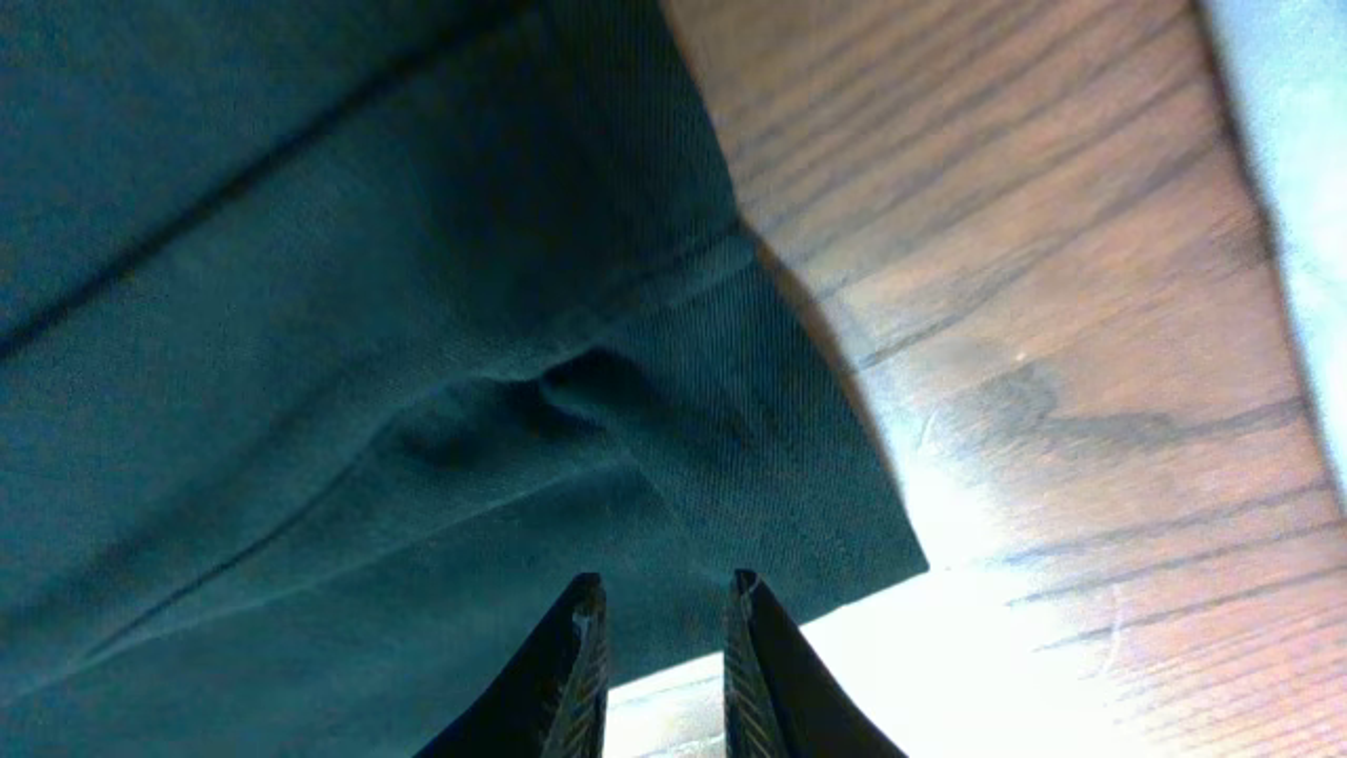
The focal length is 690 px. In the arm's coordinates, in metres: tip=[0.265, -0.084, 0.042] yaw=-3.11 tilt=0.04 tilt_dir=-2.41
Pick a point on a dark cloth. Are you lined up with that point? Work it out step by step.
Dark cloth: at (413, 375)
Where the gripper would land: (660, 446)
Offset right in the image ≈ -0.050 m
Offset up in the image ≈ 0.016 m
Image right, in the arm's axes = (cos(yaw), sin(yaw)) = (cos(-3.11), sin(-3.11)) = (-1.000, -0.032)
Image up, in the arm's axes = (-sin(yaw), cos(yaw)) = (0.032, -1.000)
Move = offset right × image right + offset up × image up = -0.050 × (-1.000, -0.032) + 0.016 × (0.032, -1.000) = (0.051, -0.014) m
Goal = tip + move = (0.265, -0.084) + (0.051, -0.014) = (0.316, -0.098) m
Length of the move = √(0.051² + (-0.014)²) = 0.053 m
Lined up (within 0.02 m)? 0.053 ≥ 0.02, so no
